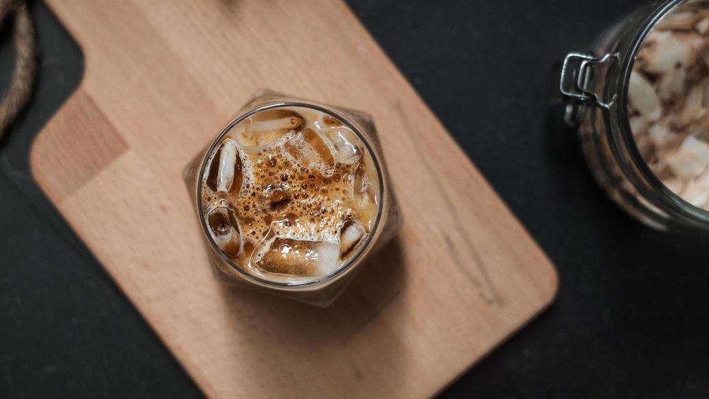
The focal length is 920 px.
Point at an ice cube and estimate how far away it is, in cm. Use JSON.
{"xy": [299, 256], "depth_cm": 39.1}
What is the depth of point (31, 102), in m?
0.482
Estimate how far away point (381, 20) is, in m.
0.481
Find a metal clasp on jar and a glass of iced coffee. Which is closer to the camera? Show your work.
Metal clasp on jar: pixel (582, 84), depth ~ 44.7 cm
Glass of iced coffee: pixel (293, 198), depth ~ 39.6 cm
Depths: 39.6 < 44.7
Closer to the camera: glass of iced coffee
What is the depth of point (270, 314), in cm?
44.1
